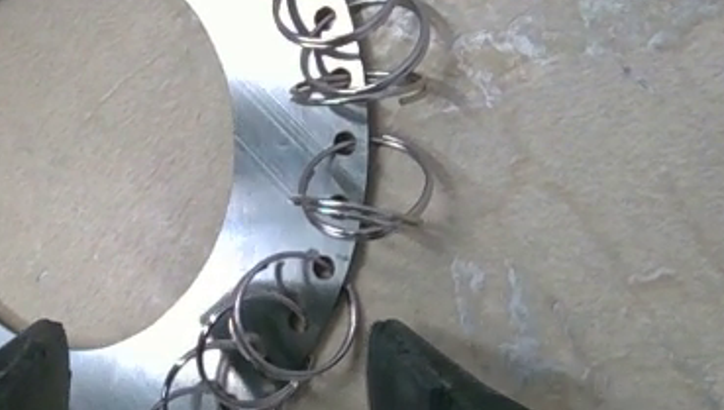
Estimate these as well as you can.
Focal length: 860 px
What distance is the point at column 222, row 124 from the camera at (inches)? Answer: About 6.5 inches from the camera.
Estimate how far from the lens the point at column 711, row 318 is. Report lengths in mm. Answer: It's roughly 136 millimetres from the lens.
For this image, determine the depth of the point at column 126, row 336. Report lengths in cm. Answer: The point at column 126, row 336 sits about 17.5 centimetres away.
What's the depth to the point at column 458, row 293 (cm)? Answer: Roughly 14.9 centimetres.
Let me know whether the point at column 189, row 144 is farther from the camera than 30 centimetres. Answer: no
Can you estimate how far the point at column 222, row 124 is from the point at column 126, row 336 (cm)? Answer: It comes to 5.0 centimetres.
